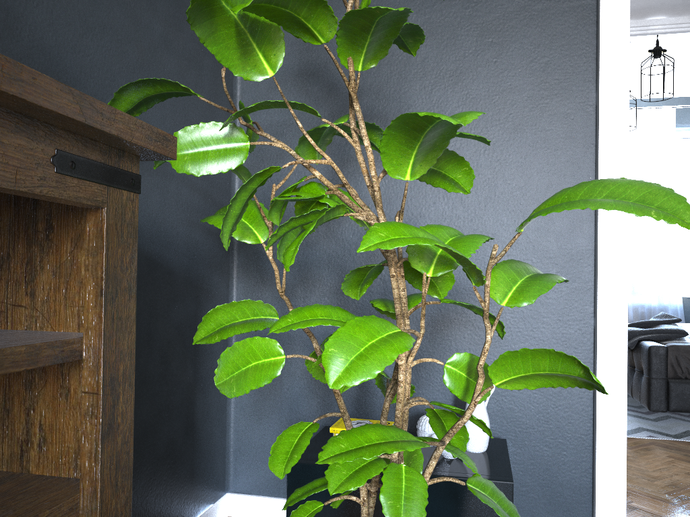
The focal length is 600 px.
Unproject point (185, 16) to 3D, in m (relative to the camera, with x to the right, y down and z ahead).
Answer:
(-0.53, -0.84, 1.99)

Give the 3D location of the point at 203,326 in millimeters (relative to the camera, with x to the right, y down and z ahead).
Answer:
(-336, 140, 1420)

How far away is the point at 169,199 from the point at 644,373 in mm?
3166

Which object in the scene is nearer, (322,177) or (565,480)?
(322,177)

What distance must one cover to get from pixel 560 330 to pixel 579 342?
7 cm

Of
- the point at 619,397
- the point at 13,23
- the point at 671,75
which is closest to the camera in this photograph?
the point at 13,23

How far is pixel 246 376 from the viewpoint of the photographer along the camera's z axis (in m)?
1.22

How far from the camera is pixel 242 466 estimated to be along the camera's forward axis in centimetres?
236

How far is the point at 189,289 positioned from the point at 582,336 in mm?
1377

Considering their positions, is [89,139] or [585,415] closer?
[89,139]

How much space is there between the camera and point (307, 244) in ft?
7.63

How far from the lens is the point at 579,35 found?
2.12 meters

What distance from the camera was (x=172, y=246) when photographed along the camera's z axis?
192 cm

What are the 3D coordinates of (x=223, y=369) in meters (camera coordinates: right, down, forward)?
(-0.24, 0.20, 1.17)

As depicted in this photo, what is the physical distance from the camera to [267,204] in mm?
2365

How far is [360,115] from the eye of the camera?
3.88ft

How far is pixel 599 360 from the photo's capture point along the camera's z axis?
2051 mm

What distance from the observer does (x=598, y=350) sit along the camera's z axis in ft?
6.73

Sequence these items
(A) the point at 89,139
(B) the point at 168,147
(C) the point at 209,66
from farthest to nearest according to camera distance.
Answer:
(C) the point at 209,66 → (B) the point at 168,147 → (A) the point at 89,139

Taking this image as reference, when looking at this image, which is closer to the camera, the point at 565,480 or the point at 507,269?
the point at 507,269

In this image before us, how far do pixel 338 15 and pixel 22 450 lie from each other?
1921 millimetres

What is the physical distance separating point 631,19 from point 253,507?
112 inches

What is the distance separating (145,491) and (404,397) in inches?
41.4
